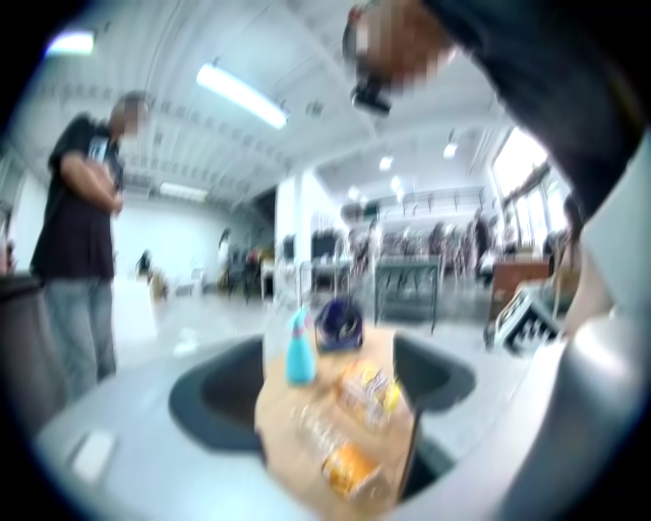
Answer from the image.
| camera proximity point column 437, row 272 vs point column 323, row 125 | point column 437, row 272 |
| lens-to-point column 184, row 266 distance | 11 ft |
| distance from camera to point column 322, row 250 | 9 ft |
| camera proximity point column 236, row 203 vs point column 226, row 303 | point column 226, row 303 |
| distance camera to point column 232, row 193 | 12 ft |
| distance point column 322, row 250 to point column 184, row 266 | 13 ft |
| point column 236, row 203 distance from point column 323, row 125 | 11 ft |
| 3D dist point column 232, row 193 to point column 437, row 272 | 16 ft |
